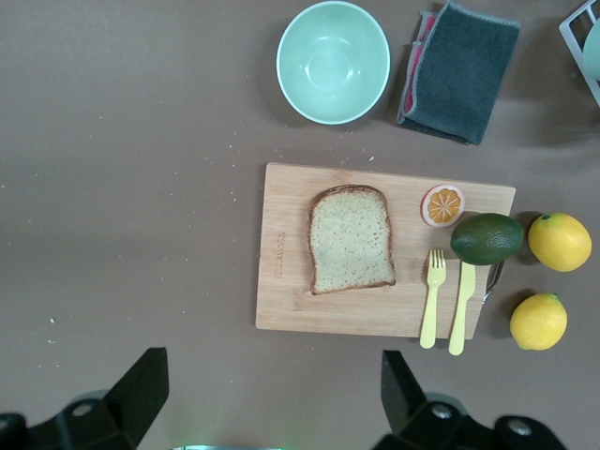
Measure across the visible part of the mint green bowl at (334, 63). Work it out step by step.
Actual span ≈ 12.1 cm
Edge pixels: (276, 62), (390, 62)
Span in pixels = 390 − 276 = 114 px
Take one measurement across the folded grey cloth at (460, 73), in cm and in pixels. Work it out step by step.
Actual span ≈ 11.9 cm
Edge pixels: (407, 57), (501, 85)
Span in pixels = √((501 − 407)² + (85 − 57)²) = 98 px
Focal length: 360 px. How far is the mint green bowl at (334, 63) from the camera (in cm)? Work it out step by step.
Distance = focal length × actual span ÷ span in pixels = 360 × 12.1 ÷ 114 = 38.2 cm
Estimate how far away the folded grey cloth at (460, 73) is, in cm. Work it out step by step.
Distance = focal length × actual span ÷ span in pixels = 360 × 11.9 ÷ 98 = 43.7 cm
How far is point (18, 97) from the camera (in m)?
0.423
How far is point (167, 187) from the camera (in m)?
0.466
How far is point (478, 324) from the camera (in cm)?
55.5
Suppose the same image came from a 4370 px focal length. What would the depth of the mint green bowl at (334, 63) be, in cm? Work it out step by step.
Distance = focal length × actual span ÷ span in pixels = 4370 × 12.1 ÷ 114 = 463.8 cm
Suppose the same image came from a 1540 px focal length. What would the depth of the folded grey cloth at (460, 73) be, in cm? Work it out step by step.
Distance = focal length × actual span ÷ span in pixels = 1540 × 11.9 ÷ 98 = 187.0 cm
